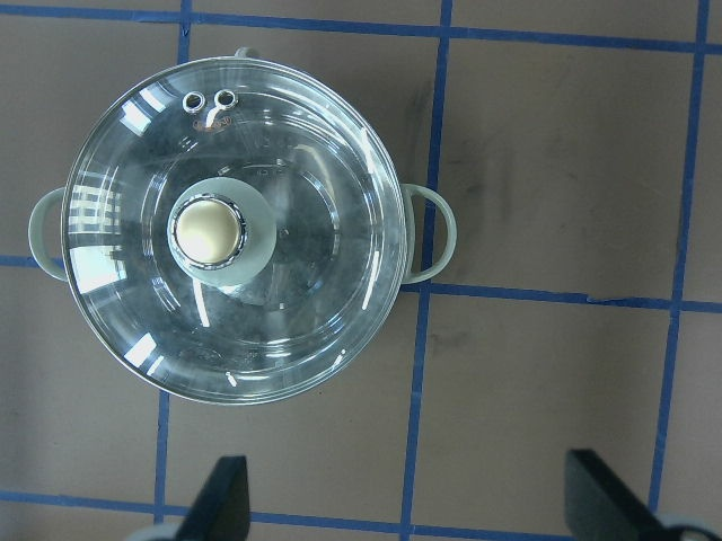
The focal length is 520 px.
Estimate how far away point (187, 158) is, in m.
0.414
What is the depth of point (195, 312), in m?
0.443
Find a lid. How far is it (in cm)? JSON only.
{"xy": [234, 236], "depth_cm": 30.3}
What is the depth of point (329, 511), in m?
0.511
